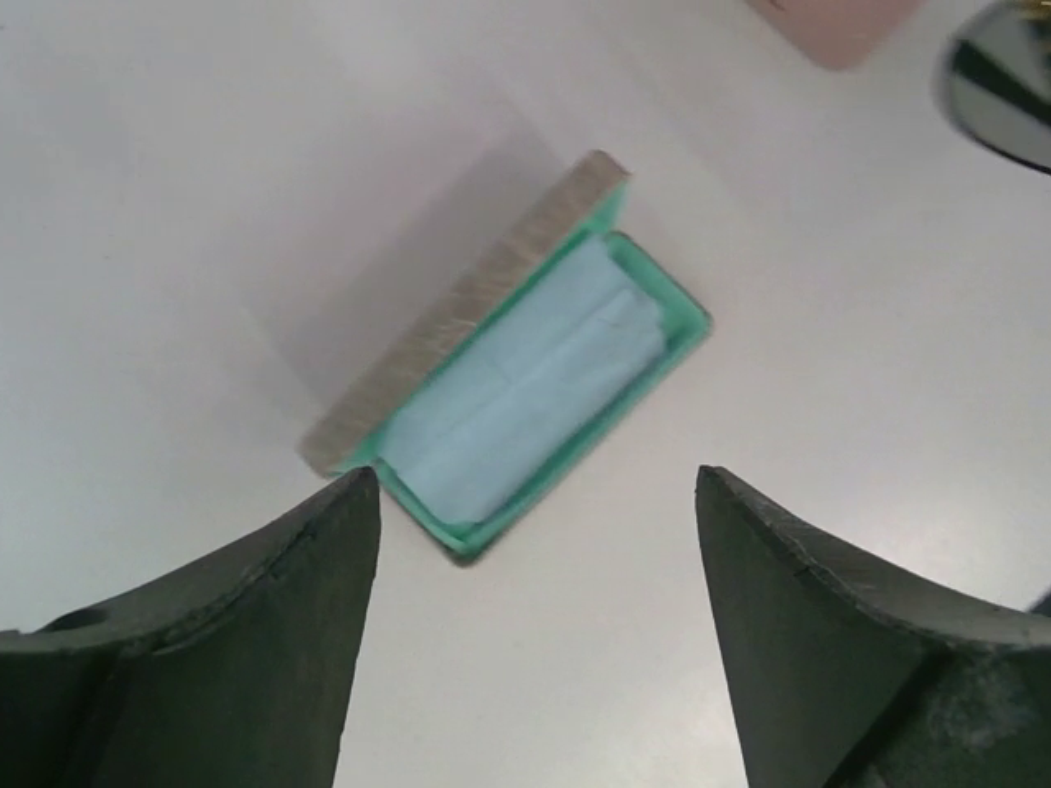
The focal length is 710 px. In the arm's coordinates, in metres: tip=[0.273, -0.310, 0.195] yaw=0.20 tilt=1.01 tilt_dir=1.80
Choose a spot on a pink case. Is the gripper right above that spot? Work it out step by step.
Pink case: pixel (839, 41)
Where the gripper would land: (555, 485)
Error right in the image: about 0.141 m
Error up in the image: about 0.216 m
Image right, in the arm's axes = (cos(yaw), sin(yaw)) = (cos(0.20), sin(0.20)) = (0.980, 0.199)
Image up, in the arm's axes = (-sin(yaw), cos(yaw)) = (-0.199, 0.980)
Move = error right * image right + error up * image up = 0.141 * (0.980, 0.199) + 0.216 * (-0.199, 0.980) = (0.095, 0.240) m
Target = tip + move = (0.273, -0.310) + (0.095, 0.240) = (0.368, -0.070) m
Distance to move = sqrt(0.095^2 + 0.240^2) = 0.258 m
Lined up (within 0.02 m)? 0.258 >= 0.02, so no
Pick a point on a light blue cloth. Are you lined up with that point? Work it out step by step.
Light blue cloth: pixel (549, 365)
Where the gripper would land: (555, 485)
Error right in the image: about -0.003 m
Error up in the image: about 0.057 m
Image right, in the arm's axes = (cos(yaw), sin(yaw)) = (cos(0.20), sin(0.20)) = (0.980, 0.199)
Image up, in the arm's axes = (-sin(yaw), cos(yaw)) = (-0.199, 0.980)
Move = error right * image right + error up * image up = -0.003 * (0.980, 0.199) + 0.057 * (-0.199, 0.980) = (-0.014, 0.055) m
Target = tip + move = (0.273, -0.310) + (-0.014, 0.055) = (0.259, -0.255) m
Distance to move = sqrt((-0.014)^2 + 0.055^2) = 0.057 m
Lined up (within 0.02 m)? 0.057 >= 0.02, so no
